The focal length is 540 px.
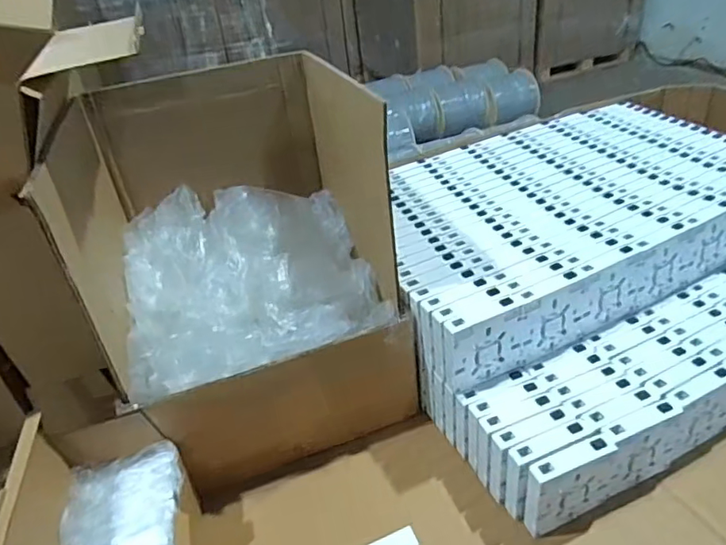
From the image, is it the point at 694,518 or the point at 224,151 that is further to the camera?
the point at 224,151

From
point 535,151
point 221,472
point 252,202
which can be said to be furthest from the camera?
point 535,151

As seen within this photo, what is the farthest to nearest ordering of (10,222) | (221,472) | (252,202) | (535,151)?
(535,151) → (252,202) → (221,472) → (10,222)

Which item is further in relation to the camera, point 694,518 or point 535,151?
point 535,151

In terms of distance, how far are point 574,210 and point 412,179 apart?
0.792 feet

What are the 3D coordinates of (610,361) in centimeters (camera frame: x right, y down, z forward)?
(27.1, 9.7, 58.7)

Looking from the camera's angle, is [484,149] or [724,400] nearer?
[724,400]

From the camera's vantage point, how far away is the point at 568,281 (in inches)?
22.53

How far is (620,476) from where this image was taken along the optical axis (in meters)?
0.526

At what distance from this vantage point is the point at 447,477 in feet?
1.907

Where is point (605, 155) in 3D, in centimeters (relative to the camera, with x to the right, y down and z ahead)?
(36.4, -17.6, 80.7)

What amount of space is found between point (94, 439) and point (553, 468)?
432mm

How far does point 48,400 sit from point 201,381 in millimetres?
165

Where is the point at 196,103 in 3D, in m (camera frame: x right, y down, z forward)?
(-0.213, -0.216, 0.699)

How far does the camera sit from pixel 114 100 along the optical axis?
0.652m

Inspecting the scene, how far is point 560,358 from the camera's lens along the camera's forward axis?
1.966 ft

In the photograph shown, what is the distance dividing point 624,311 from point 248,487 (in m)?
0.475

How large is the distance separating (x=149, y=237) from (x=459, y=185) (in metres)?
0.424

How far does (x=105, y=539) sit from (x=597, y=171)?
28.81 inches

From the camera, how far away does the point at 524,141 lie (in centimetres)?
89.1

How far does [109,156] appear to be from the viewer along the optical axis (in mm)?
672

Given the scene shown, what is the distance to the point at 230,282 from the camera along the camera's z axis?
62.5 centimetres

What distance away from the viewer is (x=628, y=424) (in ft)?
1.682
